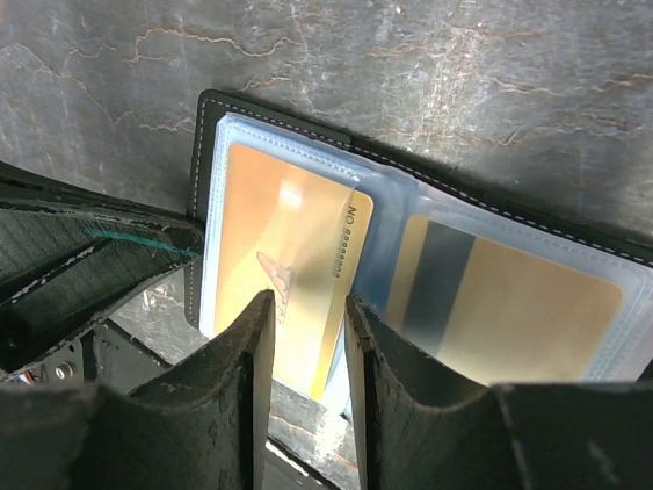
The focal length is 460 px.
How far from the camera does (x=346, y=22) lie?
13.0cm

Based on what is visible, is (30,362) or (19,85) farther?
(19,85)

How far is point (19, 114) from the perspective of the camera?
23.2 centimetres

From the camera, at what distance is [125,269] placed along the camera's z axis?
0.16m

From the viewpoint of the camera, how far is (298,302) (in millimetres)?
160

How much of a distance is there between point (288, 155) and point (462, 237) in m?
0.06

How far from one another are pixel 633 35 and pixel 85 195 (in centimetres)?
16.5

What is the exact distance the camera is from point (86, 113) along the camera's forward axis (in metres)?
0.20

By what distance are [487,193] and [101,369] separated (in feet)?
0.82

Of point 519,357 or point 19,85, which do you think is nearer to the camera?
point 519,357

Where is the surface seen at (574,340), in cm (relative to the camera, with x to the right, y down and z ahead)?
(6.5, 2.5, 11.9)

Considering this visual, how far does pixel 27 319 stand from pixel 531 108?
0.557 ft

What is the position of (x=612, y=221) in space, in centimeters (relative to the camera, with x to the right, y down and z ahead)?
(7.0, -0.6, 11.2)

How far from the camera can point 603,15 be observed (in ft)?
0.33

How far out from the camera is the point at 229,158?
0.15m

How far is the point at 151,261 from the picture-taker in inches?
6.59

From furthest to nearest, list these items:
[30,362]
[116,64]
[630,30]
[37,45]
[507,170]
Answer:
[37,45]
[116,64]
[30,362]
[507,170]
[630,30]

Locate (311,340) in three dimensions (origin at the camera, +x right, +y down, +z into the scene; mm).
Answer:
(-5, 34, 163)

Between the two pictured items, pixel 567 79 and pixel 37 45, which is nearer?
pixel 567 79

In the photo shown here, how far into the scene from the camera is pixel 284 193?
5.83 inches

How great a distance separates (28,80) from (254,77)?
0.465 ft

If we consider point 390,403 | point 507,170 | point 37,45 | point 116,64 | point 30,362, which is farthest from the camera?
point 37,45
